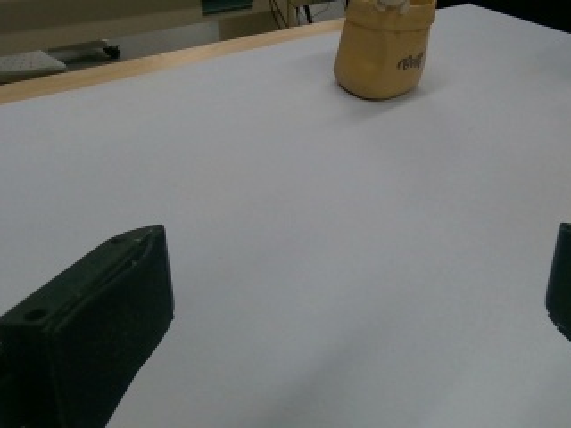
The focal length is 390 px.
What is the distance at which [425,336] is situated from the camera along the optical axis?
0.169m

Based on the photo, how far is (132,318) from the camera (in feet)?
0.243

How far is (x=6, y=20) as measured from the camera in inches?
44.69

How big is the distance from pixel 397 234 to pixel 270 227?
0.073 metres

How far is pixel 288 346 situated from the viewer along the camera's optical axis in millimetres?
168

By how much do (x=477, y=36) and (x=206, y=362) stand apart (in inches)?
20.63

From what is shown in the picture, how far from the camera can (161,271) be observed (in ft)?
0.275

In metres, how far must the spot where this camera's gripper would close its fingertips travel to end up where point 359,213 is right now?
0.122

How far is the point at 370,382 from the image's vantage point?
0.155 meters

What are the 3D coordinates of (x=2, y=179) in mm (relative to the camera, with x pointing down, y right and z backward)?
(-22, -177, -258)

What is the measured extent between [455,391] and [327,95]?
27.1 cm

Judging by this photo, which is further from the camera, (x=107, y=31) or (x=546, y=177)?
(x=107, y=31)

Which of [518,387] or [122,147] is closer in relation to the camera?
[518,387]

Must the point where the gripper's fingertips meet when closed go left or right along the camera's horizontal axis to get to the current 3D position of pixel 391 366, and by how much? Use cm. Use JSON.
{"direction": "right", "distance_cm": 2.6}

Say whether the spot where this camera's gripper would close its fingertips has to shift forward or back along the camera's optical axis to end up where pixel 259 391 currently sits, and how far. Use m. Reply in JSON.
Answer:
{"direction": "forward", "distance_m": 0.041}

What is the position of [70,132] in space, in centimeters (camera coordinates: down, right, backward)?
(-6.0, -15.8, -29.9)

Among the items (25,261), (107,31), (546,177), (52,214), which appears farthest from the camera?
(107,31)

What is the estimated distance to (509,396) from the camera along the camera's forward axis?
148 millimetres

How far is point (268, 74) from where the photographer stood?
384 millimetres

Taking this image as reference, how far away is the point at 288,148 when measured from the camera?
28.5 cm

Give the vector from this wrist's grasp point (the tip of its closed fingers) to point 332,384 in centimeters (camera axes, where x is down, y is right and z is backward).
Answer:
(6.1, 0.0, -4.2)

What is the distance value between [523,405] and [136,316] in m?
0.152

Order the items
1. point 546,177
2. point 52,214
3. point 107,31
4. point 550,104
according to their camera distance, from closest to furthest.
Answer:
point 52,214 < point 546,177 < point 550,104 < point 107,31

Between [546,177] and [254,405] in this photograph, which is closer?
[254,405]

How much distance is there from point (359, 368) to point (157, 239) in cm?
11.3

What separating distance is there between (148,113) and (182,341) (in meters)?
0.214

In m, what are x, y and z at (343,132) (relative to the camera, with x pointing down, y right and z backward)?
(-0.064, 0.046, -0.301)
